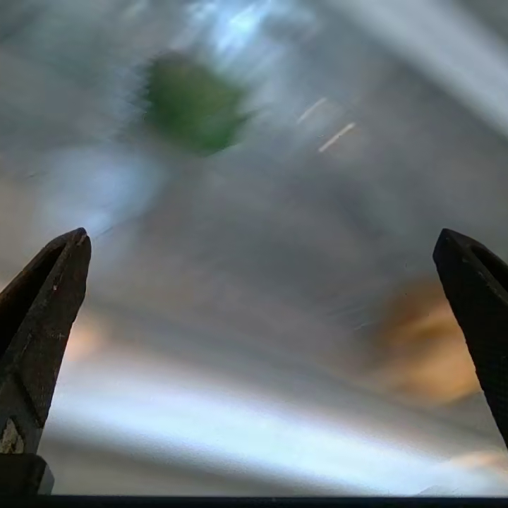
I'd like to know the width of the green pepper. 4.1 centimeters
